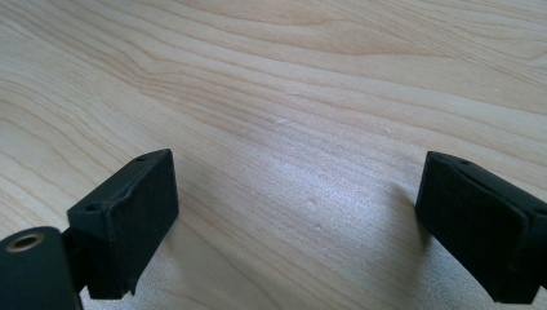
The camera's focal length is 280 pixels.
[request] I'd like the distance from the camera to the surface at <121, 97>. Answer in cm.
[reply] 12.2 cm
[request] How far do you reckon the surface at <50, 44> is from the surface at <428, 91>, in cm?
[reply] 18.0 cm
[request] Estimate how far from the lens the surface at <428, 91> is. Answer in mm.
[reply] 124 mm
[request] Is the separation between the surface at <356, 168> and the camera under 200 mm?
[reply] Yes
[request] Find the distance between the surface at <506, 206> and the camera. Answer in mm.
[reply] 60 mm
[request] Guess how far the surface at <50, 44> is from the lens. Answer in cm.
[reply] 13.6 cm
